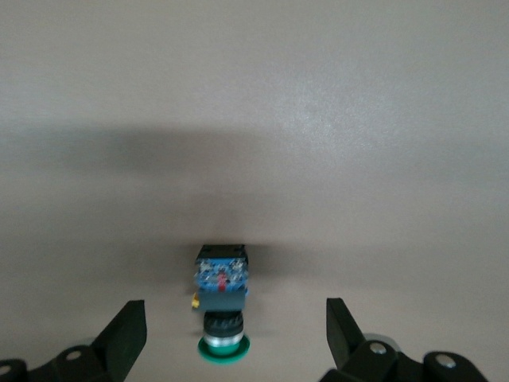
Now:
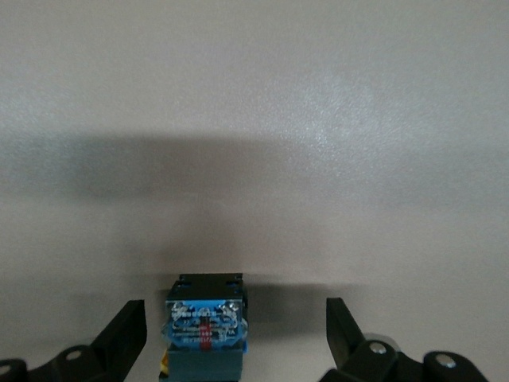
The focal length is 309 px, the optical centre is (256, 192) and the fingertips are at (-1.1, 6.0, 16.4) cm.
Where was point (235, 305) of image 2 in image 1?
[240, 262]
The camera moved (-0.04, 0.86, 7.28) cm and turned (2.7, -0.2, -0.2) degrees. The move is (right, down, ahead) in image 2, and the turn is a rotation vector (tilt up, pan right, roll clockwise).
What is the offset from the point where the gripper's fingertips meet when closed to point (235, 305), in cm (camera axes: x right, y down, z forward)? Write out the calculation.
Same point in image 1: (240, 262)
Lens distortion: small
With the camera's turn undone = (240, 262) rotated by (-2.7, 0.2, 0.2) degrees = (241, 277)
Parallax in y = 277 - 305 = -28 px
Pixels from centre = 277 - 192 = 85 px
Depth = (focal length * move down - pixels from centre * move ahead) / parallax = (309 * 0.86 - 85 * 7.28) / (-28) = (265.74 - 618.8) / (-28) = -353.06 / (-28) = 12.6 cm
Right of the camera = (x - centre x) * depth / focal length = (235 - 256) * 12.6 / 309 = -0.9 cm
Down from the camera = (y - centre y) * depth / focal length = (305 - 192) * 12.6 / 309 = 4.6 cm
From the fingertips = (right, down, depth) - fingertips = (-0.9, 4.6, 12.6) - (-1.1, 6.0, 16.4) = (0.2, -1.4, -3.8) cm
Between the fingers? maybe
